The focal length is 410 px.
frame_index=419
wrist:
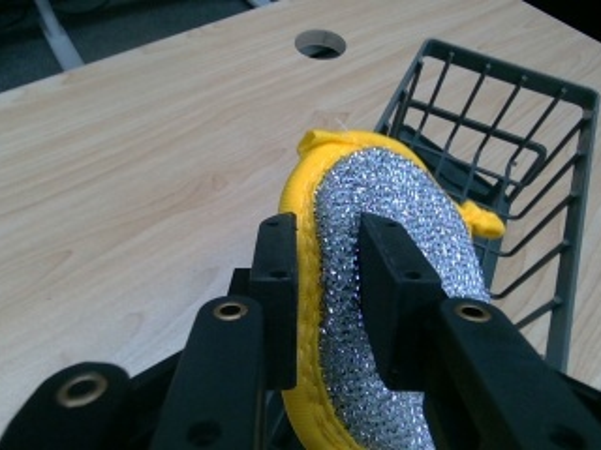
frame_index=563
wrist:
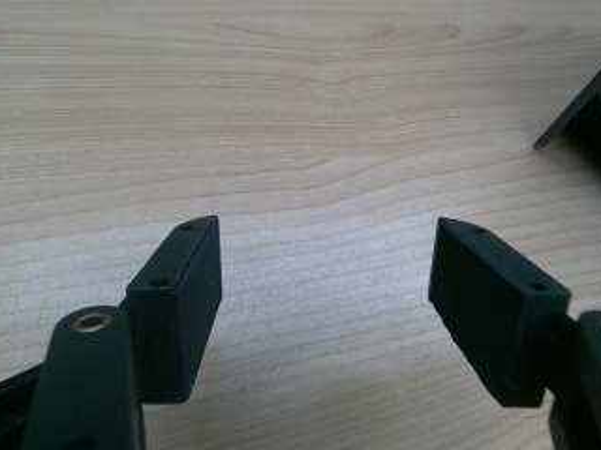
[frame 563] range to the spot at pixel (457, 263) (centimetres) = 9.1
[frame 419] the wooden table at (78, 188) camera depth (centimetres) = 27.6
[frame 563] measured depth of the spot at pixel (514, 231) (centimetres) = 16.6
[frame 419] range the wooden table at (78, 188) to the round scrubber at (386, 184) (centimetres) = 23.9
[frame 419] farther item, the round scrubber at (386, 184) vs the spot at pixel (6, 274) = spot at pixel (6, 274)
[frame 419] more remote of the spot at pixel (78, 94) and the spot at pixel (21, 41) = spot at pixel (21, 41)
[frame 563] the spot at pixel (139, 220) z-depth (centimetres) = 14.0
